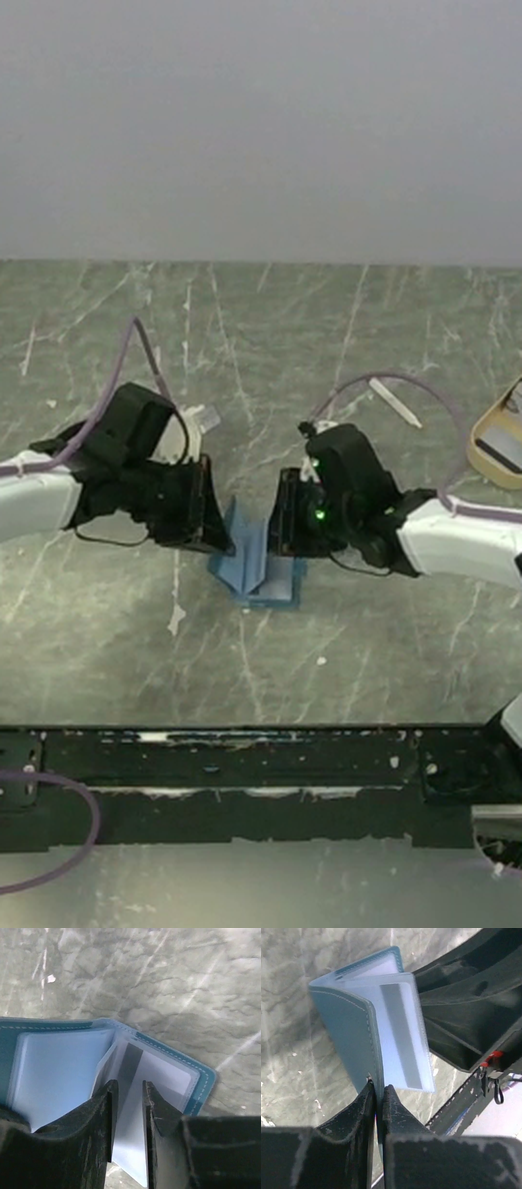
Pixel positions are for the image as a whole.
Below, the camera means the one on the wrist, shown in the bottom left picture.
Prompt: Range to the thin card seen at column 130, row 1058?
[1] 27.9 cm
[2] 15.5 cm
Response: 2

